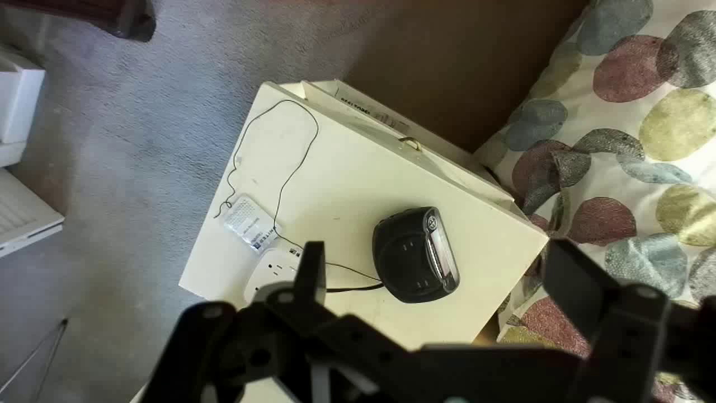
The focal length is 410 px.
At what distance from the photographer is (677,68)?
29.60 inches

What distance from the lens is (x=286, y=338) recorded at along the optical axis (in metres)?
0.11

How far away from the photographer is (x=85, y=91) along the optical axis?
4.205 feet

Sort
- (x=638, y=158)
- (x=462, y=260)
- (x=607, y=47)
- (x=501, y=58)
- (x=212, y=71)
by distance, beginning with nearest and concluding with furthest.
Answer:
(x=462, y=260) → (x=638, y=158) → (x=607, y=47) → (x=501, y=58) → (x=212, y=71)

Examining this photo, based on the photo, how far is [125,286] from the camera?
1.49 meters

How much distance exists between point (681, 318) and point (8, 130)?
65.91 inches

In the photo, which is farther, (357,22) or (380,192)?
(357,22)

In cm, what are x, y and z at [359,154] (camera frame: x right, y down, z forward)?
(-0.2, -6.7, 56.8)

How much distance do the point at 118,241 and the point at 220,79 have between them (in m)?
0.69

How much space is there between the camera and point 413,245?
0.55 metres

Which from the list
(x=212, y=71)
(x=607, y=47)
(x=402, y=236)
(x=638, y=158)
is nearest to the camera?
(x=402, y=236)

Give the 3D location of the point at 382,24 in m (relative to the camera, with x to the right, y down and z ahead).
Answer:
(0.062, -0.499, 1.147)

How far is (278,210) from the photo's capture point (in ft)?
1.99

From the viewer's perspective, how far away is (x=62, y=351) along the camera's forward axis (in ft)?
5.27

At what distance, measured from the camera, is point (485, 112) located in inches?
46.58

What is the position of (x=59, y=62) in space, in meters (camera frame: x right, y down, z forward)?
(-0.929, -0.433, 1.267)

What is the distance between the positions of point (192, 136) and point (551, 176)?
3.386ft

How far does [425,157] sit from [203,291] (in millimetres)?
427

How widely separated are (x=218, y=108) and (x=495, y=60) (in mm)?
825

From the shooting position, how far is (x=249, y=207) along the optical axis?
605mm

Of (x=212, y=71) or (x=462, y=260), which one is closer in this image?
(x=462, y=260)

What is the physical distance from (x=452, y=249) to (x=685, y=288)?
37.5cm

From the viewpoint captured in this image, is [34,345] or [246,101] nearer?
[246,101]
